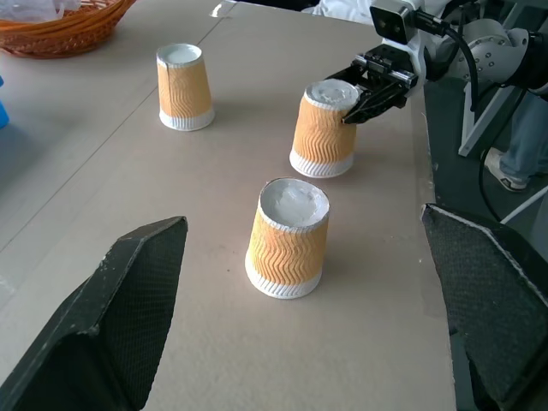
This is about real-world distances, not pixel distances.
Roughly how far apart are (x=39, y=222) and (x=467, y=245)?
36.4 cm

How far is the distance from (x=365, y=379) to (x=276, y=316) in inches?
3.16

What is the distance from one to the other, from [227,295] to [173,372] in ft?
0.23

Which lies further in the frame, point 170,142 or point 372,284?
point 170,142

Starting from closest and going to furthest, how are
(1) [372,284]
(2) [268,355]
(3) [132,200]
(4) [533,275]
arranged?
(4) [533,275], (2) [268,355], (1) [372,284], (3) [132,200]

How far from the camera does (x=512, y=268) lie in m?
0.06

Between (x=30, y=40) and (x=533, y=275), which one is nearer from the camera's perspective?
(x=533, y=275)

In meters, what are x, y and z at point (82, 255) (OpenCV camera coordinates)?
(-0.172, 0.044, 0.300)

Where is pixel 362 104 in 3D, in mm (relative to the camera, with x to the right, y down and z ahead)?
(84, -99, 327)

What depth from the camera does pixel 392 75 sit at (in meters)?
0.34

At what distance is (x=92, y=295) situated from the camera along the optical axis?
61 millimetres

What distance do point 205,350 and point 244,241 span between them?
0.10 m

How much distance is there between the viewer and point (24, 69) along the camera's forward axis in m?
0.49

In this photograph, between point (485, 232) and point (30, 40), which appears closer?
point (485, 232)

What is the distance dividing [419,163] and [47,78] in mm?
525

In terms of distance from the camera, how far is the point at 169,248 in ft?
0.28

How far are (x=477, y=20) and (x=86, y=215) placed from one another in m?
0.46

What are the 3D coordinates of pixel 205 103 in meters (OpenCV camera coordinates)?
(-0.084, -0.123, 0.403)

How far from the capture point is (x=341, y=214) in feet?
1.14

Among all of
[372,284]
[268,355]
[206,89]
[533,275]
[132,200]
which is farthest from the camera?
[206,89]

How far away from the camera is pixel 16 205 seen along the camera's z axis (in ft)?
1.09

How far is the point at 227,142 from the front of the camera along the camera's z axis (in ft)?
1.36

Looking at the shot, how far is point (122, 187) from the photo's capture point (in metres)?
0.36
